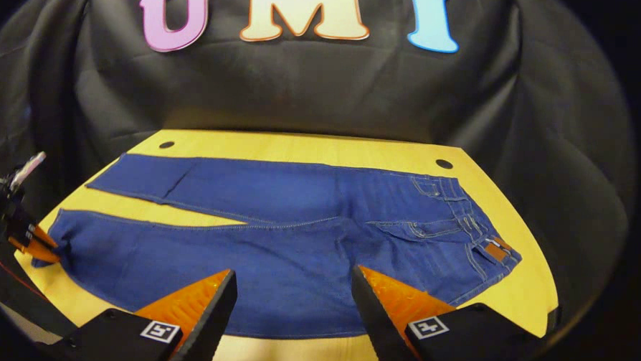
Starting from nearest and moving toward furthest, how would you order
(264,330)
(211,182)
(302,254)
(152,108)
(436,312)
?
(436,312) → (264,330) → (302,254) → (211,182) → (152,108)

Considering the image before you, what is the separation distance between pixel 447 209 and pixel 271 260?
36.0 cm

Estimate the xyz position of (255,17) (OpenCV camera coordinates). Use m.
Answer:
(-0.168, -0.528, 0.478)

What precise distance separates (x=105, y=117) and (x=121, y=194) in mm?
602

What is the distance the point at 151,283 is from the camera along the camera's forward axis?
0.227 m

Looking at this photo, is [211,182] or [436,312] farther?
[211,182]

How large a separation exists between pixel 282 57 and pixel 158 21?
46.6cm

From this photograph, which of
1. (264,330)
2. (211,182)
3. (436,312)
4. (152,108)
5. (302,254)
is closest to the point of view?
(436,312)

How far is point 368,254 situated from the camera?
1.075 ft

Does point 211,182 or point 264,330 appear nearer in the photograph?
point 264,330

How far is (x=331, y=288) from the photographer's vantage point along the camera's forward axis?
0.894ft

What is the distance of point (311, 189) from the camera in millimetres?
471

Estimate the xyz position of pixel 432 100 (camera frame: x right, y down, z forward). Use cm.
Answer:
(37.9, -29.1, 65.4)

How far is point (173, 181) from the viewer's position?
1.472 feet

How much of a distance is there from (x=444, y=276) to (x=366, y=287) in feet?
0.818

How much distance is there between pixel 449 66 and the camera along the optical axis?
567 millimetres

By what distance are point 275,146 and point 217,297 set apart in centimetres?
58.8

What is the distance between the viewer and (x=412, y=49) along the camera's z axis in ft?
1.801

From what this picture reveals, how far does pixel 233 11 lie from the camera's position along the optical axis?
457 millimetres

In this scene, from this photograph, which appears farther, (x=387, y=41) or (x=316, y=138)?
(x=316, y=138)

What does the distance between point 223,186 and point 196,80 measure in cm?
43.1

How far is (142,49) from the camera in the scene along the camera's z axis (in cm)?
46.6

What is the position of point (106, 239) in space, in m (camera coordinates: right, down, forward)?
(-0.382, 0.129, 0.265)
